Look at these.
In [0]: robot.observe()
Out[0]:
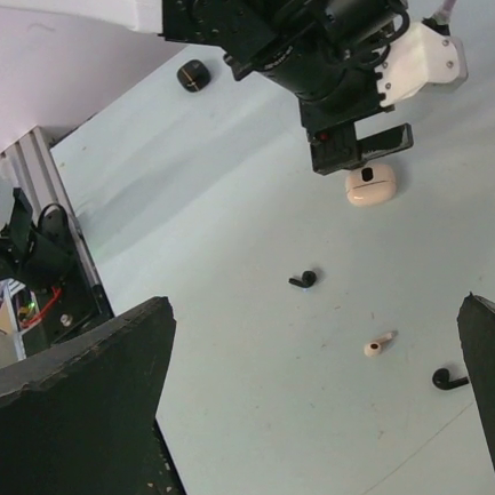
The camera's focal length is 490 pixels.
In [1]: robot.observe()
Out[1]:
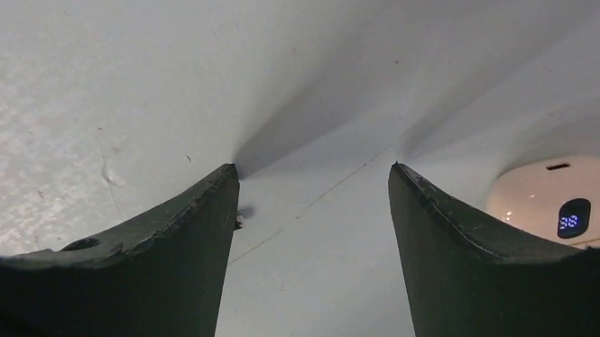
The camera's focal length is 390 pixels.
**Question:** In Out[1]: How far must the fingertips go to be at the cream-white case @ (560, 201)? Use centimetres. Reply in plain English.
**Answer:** From the fingertips, the distance to the cream-white case @ (560, 201) comes to 9.3 cm.

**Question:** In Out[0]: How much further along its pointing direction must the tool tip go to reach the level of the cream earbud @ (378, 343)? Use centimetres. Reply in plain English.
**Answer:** Along where the gripper points, the separation between its tips and the cream earbud @ (378, 343) is 14.1 cm.

